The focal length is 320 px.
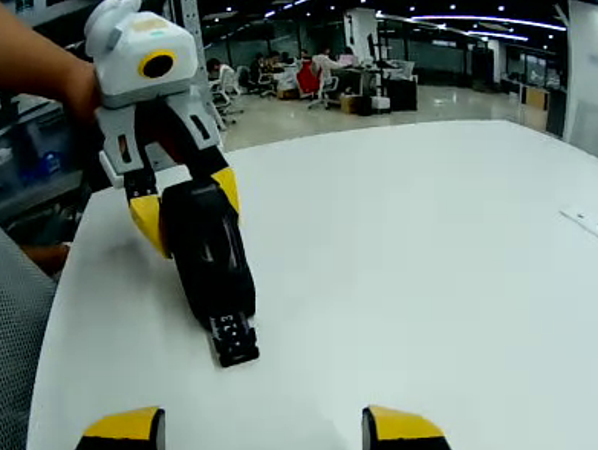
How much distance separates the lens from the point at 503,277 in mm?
231

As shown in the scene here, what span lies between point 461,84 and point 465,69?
372 mm

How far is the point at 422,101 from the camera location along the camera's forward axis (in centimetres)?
487.5

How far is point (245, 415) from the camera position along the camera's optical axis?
14.7 centimetres

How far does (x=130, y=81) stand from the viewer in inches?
7.66

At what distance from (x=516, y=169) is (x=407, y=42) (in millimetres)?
6234

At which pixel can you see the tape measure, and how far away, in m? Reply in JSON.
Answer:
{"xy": [216, 264], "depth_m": 0.185}

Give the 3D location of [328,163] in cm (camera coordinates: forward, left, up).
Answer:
(48.5, -4.5, 9.4)

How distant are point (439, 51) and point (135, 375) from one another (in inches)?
275.75

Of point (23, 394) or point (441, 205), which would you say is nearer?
point (23, 394)

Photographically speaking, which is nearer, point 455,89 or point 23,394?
point 23,394

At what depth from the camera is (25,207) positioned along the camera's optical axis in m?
0.789

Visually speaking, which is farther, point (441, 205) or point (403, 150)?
point (403, 150)

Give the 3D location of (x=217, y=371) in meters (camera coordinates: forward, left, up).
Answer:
(0.173, 0.047, -0.086)

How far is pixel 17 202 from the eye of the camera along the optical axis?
77.0 centimetres

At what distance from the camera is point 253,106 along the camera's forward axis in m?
5.358

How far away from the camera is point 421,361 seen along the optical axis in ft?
0.561

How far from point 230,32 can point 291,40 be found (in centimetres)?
119.7
